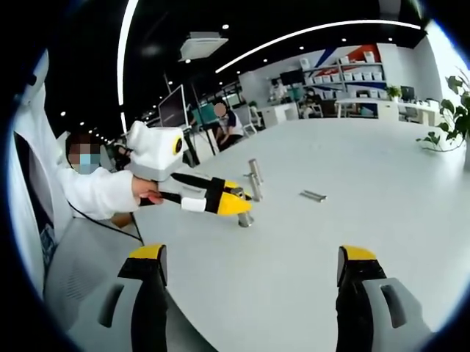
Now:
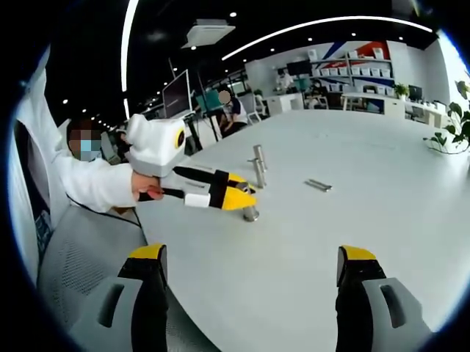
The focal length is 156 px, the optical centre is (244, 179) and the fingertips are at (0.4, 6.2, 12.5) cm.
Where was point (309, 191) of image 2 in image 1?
[304, 201]
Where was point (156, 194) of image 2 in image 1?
[155, 199]
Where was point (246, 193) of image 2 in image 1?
[241, 199]
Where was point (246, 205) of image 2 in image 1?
[241, 211]
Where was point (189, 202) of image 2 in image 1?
[185, 205]
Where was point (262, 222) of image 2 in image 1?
[258, 231]
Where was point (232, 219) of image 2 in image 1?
[228, 226]
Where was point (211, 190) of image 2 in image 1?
[207, 195]
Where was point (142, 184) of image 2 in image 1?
[142, 189]
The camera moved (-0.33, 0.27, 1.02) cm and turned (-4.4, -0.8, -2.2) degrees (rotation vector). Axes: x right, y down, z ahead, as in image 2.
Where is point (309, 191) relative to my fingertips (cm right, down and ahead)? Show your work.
Match in image 1: (304, 201)
Lens distortion: small
Corrected for the turn = (304, 201) rotated by (4.4, 0.8, 2.2) degrees = (305, 191)
Shift in x = 305 − 309 = -4 px, too small to triangulate
Depth by eye ≈ 27.0 cm
Right of the camera ≈ 11.9 cm
Down from the camera ≈ 2.2 cm
Offset = (right, down, depth) − fingertips = (11.9, 2.2, 27.0) − (0.4, 6.2, 12.5) = (11.5, -4.0, 14.5) cm
Is that point where the fingertips would close? no
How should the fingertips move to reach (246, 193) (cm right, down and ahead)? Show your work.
Match in image 1: (241, 199)
Lens distortion: small
Corrected for the turn = (241, 199) rotated by (4.4, 0.8, 2.2) degrees = (243, 187)
Shift in y = 187 − 193 = -6 px, too small to triangulate
Depth by eye ≈ 21.4 cm
Right of the camera = (x − centre x) × depth ÷ focal length = (246 − 244) × 21.4 ÷ 156 = 0.3 cm
Down from the camera = (y − centre y) × depth ÷ focal length = (193 − 179) × 21.4 ÷ 156 = 1.9 cm
Offset = (right, down, depth) − fingertips = (0.3, 1.9, 21.4) − (0.4, 6.2, 12.5) = (-0.1, -4.3, 8.9) cm
Is that point where the fingertips would close? no
